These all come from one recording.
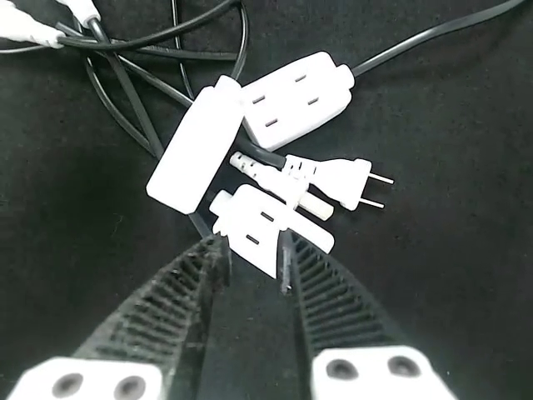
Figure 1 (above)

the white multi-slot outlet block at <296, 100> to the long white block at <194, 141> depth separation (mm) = 23
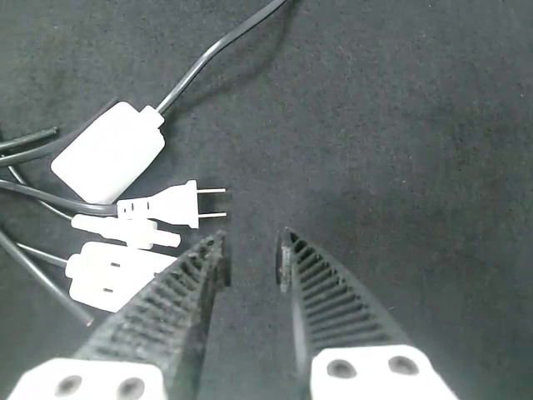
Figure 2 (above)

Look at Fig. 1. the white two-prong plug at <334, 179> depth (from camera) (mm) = 171
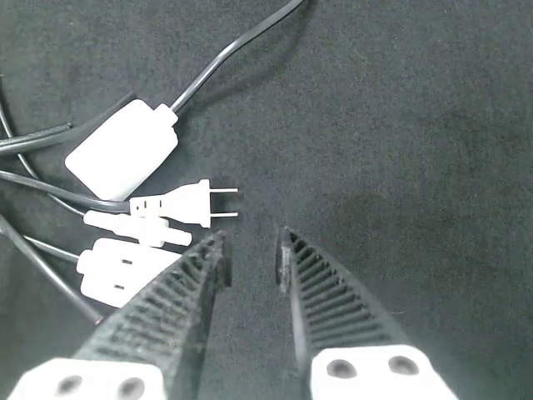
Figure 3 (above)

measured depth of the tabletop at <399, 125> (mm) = 209
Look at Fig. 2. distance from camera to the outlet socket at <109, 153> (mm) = 182
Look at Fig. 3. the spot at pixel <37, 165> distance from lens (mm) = 198
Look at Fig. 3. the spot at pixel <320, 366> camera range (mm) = 78
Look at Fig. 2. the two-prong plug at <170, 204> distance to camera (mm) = 183
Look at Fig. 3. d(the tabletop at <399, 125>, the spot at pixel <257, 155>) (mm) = 80
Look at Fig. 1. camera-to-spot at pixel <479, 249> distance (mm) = 185
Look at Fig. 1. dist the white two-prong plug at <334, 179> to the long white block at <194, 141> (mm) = 65
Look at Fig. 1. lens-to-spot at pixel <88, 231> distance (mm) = 179
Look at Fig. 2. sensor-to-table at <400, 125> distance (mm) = 209
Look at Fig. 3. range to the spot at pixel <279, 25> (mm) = 218
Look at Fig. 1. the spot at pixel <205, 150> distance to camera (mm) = 147
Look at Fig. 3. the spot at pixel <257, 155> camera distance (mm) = 203
